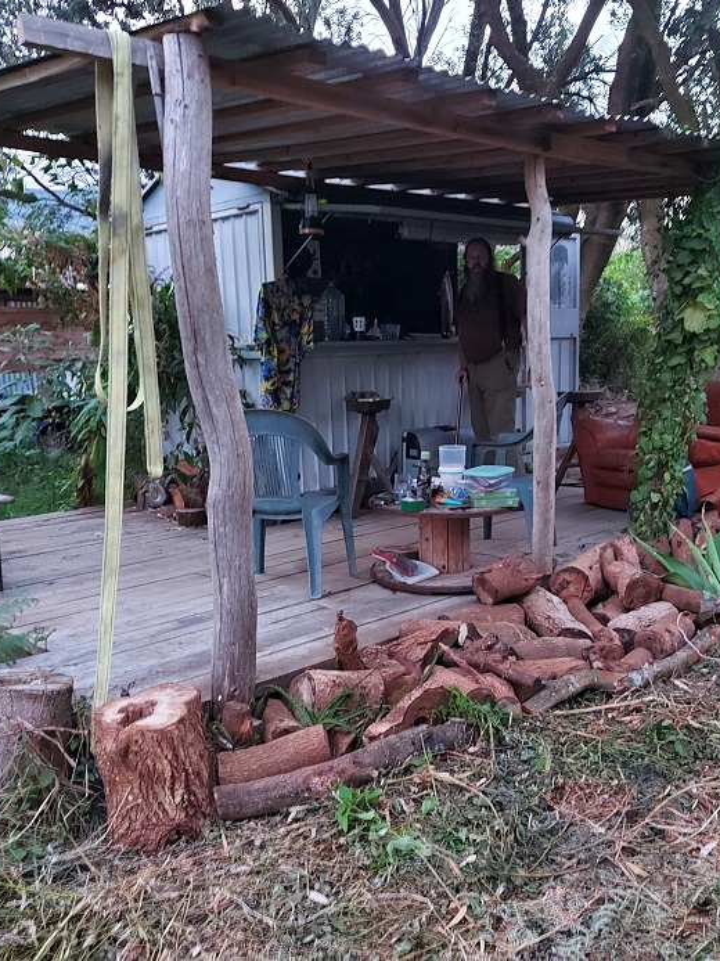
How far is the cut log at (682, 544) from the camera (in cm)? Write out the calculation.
Endpoints: (683, 518), (685, 563)
True span ≈ 24.6 cm
Span in pixels = √((685 − 683)² + (563 − 518)²) = 45 px
Focal length ≈ 860 px
Distance from the camera = focal length × true span ÷ span in pixels = 860 × 24.6 ÷ 45 = 470.1 cm
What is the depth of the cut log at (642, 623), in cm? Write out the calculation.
Endpoints: (616, 632), (669, 602)
True span ≈ 28.2 cm
Span in pixels = √((669 − 616)² + (632 − 602)²) = 61 px
Distance from the camera = focal length × true span ÷ span in pixels = 860 × 28.2 ÷ 61 = 397.6 cm
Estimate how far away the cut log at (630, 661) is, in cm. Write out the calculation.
Endpoints: (613, 671), (650, 651)
True span ≈ 17.6 cm
Span in pixels = √((650 − 613)² + (671 − 651)²) = 42 px
Distance from the camera = focal length × true span ÷ span in pixels = 860 × 17.6 ÷ 42 = 360.4 cm
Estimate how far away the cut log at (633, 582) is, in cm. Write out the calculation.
Endpoints: (607, 583), (663, 583)
True span ≈ 27.5 cm
Span in pixels = 663 − 607 = 56 px
Distance from the camera = focal length × true span ÷ span in pixels = 860 × 27.5 ÷ 56 = 422.3 cm
